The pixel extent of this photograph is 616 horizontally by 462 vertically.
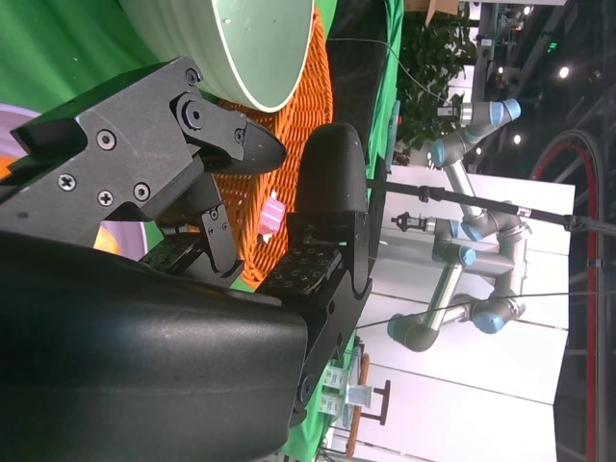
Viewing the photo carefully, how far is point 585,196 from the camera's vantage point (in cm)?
455.5

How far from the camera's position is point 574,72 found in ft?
14.86

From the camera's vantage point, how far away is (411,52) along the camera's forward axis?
4114mm

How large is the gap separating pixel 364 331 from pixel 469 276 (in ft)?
2.01

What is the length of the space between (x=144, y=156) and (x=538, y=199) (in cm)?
223.2

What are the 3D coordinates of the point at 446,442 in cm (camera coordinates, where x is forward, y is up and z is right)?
(175.8, -101.0, 63.1)

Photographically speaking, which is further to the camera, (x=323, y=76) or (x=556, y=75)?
(x=556, y=75)

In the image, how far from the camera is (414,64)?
4.13 m

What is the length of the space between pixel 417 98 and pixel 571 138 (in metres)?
2.10

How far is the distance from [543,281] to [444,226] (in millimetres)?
768

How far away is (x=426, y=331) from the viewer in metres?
1.47

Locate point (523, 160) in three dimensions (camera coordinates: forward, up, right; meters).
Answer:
(5.406, 1.017, 3.060)

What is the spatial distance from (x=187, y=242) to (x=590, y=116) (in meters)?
5.44

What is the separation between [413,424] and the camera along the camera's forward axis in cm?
181.0

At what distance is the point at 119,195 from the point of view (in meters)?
0.10

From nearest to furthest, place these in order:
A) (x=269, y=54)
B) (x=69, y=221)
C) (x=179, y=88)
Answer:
(x=69, y=221), (x=179, y=88), (x=269, y=54)

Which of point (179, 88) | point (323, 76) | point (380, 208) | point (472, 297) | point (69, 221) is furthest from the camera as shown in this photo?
point (472, 297)

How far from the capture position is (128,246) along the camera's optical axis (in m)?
0.26

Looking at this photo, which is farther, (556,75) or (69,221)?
(556,75)

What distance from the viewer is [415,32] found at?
13.084 ft

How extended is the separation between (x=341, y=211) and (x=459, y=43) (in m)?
4.81

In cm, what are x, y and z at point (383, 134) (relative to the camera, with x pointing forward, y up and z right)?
(137.4, 35.2, 25.9)
